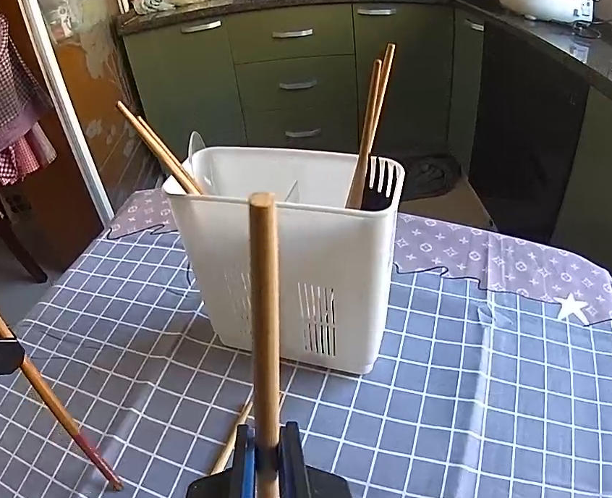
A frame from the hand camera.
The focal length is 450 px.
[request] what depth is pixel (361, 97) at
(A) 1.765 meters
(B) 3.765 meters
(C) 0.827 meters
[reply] (A)
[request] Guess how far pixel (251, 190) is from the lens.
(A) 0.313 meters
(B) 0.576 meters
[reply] (A)
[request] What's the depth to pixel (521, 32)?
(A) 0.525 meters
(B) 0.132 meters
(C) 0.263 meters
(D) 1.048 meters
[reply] (D)
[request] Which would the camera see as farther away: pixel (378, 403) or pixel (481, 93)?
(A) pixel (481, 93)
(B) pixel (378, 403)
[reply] (A)
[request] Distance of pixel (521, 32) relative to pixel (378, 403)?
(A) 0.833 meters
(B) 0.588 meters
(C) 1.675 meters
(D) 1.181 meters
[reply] (D)
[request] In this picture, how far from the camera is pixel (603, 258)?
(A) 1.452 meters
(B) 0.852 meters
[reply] (B)
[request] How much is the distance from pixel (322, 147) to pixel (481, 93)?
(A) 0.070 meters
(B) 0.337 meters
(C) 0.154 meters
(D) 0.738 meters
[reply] (D)
